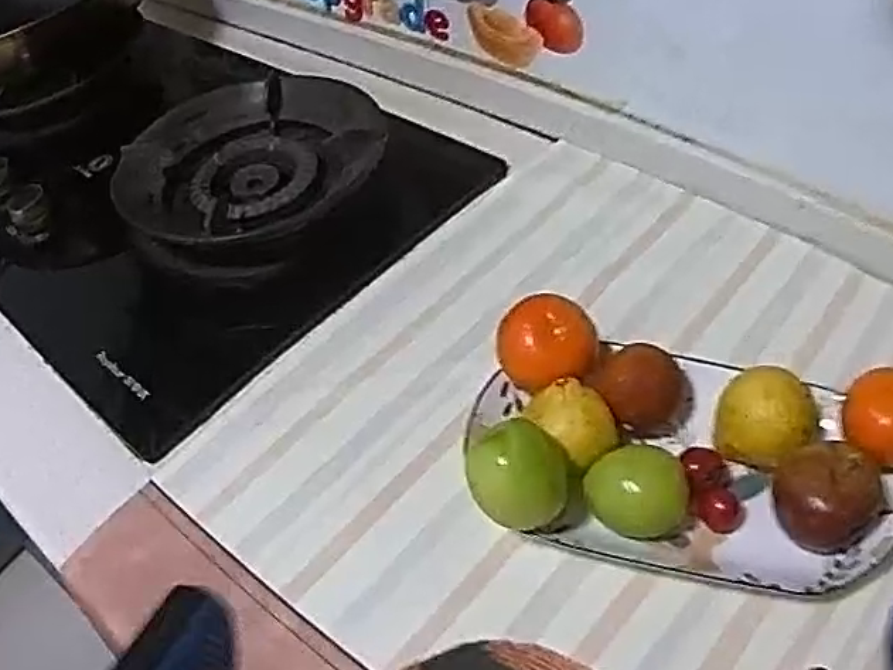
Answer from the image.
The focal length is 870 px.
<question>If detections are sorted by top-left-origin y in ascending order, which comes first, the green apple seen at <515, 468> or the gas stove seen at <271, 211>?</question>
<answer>The gas stove.</answer>
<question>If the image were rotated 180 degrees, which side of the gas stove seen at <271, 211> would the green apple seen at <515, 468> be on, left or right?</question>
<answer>Left.</answer>
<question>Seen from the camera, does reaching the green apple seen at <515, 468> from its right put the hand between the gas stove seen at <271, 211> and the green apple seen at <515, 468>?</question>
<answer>No.</answer>
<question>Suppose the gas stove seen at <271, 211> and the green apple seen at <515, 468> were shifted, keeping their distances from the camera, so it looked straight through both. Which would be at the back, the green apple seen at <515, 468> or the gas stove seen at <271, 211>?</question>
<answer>The gas stove.</answer>
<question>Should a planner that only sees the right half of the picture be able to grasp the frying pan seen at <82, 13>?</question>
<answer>No.</answer>
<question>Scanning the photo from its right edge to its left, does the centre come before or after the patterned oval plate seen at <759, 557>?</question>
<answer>After.</answer>
